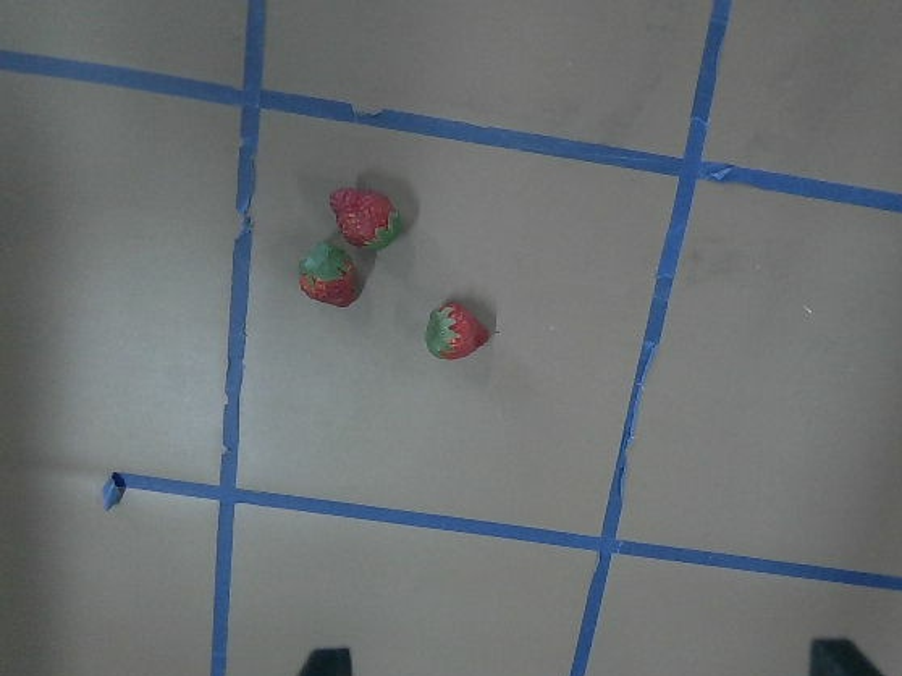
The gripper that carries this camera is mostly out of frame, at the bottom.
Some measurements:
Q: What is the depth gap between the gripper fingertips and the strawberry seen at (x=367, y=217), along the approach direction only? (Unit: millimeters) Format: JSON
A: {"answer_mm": 247}
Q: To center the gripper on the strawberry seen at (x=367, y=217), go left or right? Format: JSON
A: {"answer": "left"}
